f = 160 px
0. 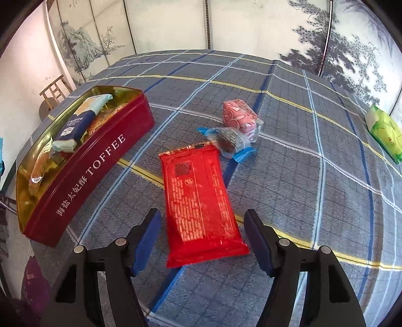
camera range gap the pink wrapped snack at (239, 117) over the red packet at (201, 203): 34mm
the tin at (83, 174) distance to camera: 128mm
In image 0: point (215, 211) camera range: 114mm
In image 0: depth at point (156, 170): 157mm
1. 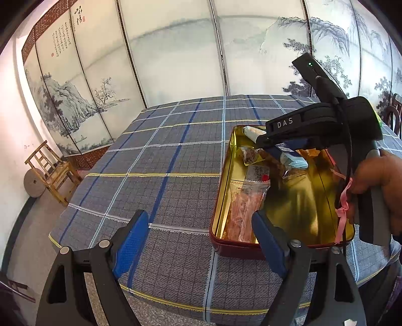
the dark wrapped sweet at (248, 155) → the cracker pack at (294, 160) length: 92mm
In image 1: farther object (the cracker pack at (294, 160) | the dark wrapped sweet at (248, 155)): The dark wrapped sweet
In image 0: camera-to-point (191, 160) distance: 146mm
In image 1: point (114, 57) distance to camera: 648mm
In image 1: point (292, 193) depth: 214mm
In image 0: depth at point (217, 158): 148mm
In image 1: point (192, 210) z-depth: 229mm
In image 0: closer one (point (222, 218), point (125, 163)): Point (222, 218)
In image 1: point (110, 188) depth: 298mm
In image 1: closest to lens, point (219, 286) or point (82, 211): Point (219, 286)
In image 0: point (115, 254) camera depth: 60mm
